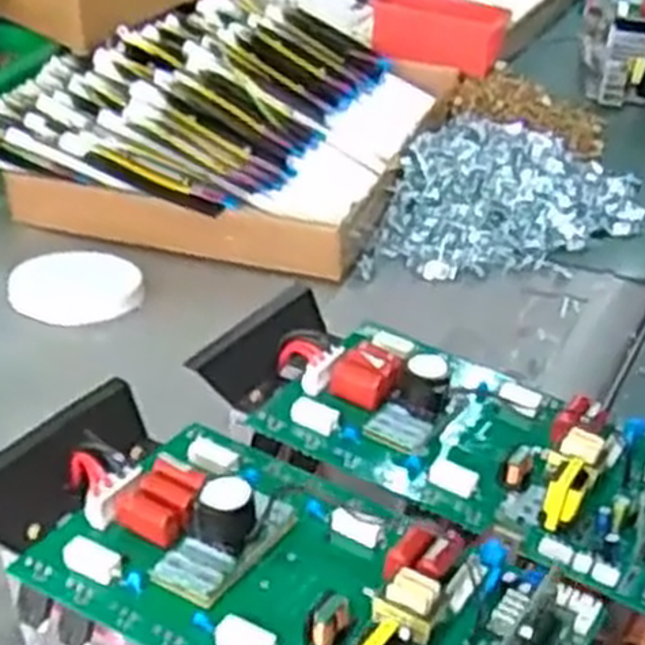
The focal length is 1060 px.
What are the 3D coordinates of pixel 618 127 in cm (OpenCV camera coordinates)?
(37.8, -24.4, 138.5)

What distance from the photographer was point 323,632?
41.3cm

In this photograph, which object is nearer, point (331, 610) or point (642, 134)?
point (331, 610)

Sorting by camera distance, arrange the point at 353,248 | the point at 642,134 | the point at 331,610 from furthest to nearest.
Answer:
the point at 642,134 > the point at 353,248 > the point at 331,610

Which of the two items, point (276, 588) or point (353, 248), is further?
point (353, 248)

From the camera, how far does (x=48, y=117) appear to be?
99.8 centimetres

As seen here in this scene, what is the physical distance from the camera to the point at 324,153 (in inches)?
41.37

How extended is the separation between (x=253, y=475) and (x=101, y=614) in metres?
0.102

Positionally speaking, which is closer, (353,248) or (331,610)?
(331,610)

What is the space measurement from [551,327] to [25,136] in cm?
47.8

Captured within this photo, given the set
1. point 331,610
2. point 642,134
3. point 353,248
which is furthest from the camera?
point 642,134

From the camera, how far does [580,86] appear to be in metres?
1.462

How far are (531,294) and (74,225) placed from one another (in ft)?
1.298

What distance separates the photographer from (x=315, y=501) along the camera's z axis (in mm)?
494

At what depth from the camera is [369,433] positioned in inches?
21.56

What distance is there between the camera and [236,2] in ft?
4.382

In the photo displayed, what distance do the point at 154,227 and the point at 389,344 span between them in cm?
37.7

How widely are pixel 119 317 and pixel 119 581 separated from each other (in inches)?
17.00

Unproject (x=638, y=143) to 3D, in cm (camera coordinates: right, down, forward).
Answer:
(40.7, -22.6, 139.1)

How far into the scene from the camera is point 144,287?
0.884 meters

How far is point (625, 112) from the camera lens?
4.522ft

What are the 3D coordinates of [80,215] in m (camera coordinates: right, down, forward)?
(-0.202, -0.086, 0.956)

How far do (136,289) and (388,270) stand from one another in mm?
222
